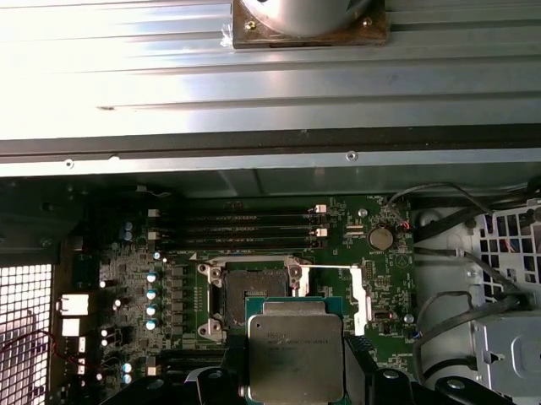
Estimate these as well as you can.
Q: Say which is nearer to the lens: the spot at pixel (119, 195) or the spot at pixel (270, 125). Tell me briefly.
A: The spot at pixel (119, 195) is closest.
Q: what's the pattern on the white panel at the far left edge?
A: It has a grid of small openings, like a mesh.
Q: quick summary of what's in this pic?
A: A gripper holds a processor over a green motherboard inside an open metal computer case, with cables on the right.
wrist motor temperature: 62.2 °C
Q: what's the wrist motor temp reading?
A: 62.2 °C
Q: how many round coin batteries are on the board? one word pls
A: One
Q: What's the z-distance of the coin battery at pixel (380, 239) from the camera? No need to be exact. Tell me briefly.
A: The coin battery at pixel (380, 239) sits about 30 centimeters away.
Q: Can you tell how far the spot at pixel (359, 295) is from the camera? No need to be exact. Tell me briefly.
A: That's 25 centimeters.
